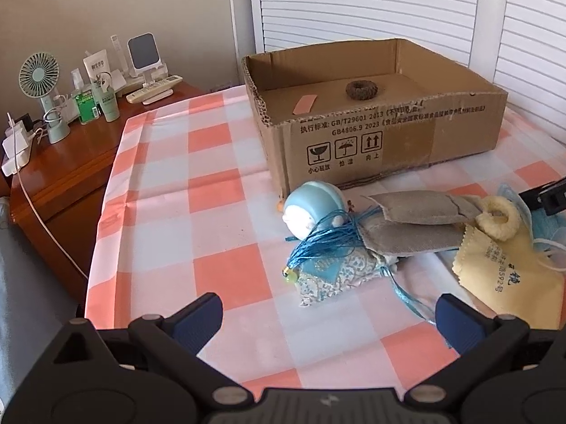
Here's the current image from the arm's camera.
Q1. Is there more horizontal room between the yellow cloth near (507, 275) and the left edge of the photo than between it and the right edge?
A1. Yes.

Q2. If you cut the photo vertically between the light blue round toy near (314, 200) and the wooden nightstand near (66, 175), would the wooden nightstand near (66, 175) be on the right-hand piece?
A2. No.

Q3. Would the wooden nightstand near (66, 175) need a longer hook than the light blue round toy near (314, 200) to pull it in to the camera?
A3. Yes.

